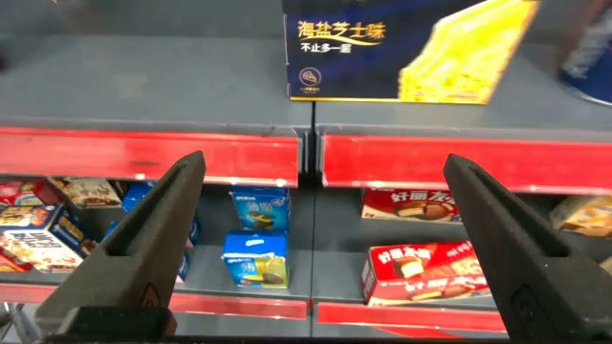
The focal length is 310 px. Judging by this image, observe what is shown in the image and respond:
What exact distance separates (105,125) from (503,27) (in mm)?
304

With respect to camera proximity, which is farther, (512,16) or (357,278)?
(357,278)

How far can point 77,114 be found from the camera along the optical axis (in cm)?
26.1

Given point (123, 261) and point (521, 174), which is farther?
point (521, 174)

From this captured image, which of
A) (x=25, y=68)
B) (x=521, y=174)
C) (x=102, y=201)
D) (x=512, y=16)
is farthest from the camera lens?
(x=102, y=201)

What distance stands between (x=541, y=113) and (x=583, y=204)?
45.4 cm

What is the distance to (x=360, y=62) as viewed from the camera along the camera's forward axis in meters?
0.232

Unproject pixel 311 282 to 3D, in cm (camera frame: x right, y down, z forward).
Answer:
(1.2, 20.3, 56.6)

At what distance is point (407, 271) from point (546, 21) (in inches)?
14.17

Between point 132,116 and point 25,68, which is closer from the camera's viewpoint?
point 132,116

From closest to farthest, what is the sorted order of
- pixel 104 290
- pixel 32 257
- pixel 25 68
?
pixel 104 290 → pixel 25 68 → pixel 32 257

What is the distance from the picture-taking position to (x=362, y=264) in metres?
0.584

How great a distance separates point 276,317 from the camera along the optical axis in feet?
1.876

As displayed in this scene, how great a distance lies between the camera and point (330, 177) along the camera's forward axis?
0.247m

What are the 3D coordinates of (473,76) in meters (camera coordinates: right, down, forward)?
(0.128, -0.072, 0.235)

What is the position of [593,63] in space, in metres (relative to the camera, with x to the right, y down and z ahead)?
(0.225, -0.084, 0.240)

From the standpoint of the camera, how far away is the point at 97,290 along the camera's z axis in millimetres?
66

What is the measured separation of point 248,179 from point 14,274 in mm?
600

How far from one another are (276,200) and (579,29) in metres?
0.447

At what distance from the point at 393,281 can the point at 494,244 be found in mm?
413

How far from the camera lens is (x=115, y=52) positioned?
0.318 meters

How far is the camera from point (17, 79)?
0.294 meters

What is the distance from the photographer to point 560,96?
0.257 metres
